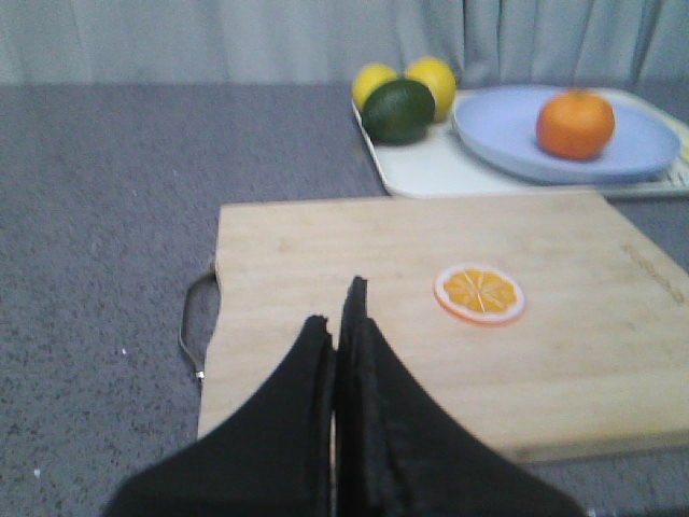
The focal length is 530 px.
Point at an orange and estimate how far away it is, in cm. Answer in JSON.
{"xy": [575, 126], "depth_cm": 52.4}
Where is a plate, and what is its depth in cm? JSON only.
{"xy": [493, 121], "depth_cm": 63.8}
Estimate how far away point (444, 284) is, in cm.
34.8
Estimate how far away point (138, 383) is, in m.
0.29
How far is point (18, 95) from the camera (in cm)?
68.5
